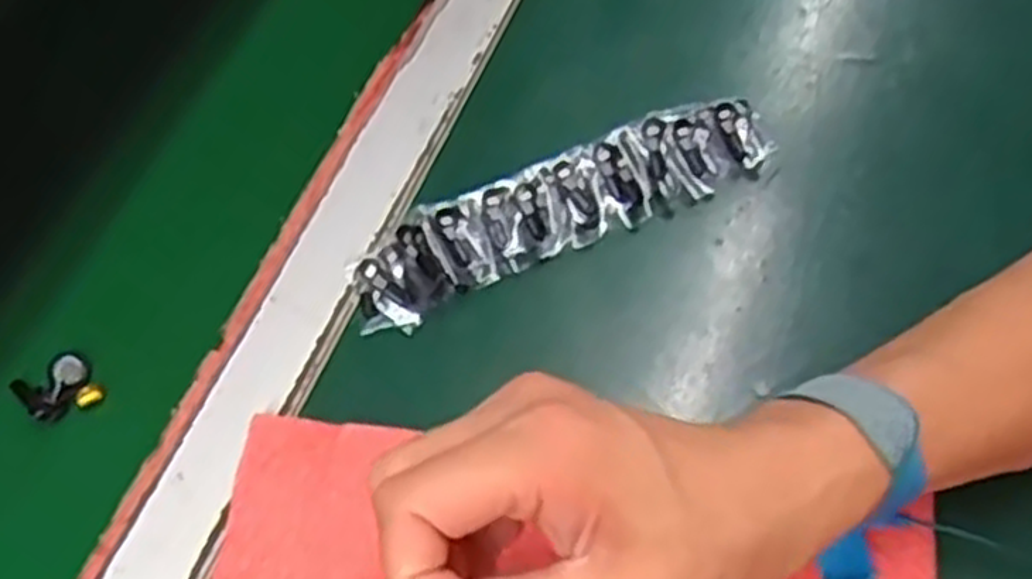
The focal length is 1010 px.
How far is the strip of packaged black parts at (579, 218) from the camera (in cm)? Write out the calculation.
Edge pixels: (359, 294), (755, 113)
Actual size ≈ 19.8 cm
Size in the image = √((755 - 359)² + (294 - 113)²) = 435 px
Distance from the camera = focal length × actual size / size in the image = 1010 × 19.8 / 435 = 46.0 cm
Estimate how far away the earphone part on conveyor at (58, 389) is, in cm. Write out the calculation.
Edge pixels: (20, 402), (90, 364)
Actual size ≈ 3.4 cm
Size in the image = √((90 - 20)² + (402 - 364)²) = 80 px
Distance from the camera = focal length × actual size / size in the image = 1010 × 3.4 / 80 = 42.9 cm
